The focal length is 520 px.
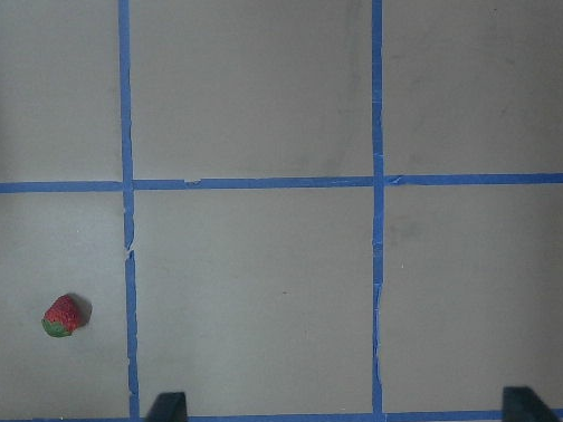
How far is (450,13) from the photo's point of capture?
493 mm

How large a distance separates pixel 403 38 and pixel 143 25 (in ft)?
0.817

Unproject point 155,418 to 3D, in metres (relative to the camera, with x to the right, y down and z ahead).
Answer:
(-0.031, 0.052, 0.130)

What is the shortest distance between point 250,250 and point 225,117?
13.1 cm

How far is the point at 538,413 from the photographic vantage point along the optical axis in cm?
12.4

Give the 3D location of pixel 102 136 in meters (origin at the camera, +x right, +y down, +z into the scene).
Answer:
(-0.172, -0.072, 0.508)

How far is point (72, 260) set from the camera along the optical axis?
51.5cm

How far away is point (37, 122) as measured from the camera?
1.667 feet

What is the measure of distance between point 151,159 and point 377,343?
287 millimetres

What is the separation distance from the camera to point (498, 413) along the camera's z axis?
51.6 cm

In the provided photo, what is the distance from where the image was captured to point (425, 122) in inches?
19.70

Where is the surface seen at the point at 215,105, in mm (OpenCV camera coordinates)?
(-64, -102, 504)

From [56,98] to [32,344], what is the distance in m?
0.242

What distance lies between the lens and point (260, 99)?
0.502m

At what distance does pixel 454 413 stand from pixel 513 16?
1.304ft

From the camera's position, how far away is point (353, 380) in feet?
1.697

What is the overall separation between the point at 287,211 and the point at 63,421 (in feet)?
1.014

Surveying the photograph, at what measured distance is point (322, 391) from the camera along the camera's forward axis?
0.518 m
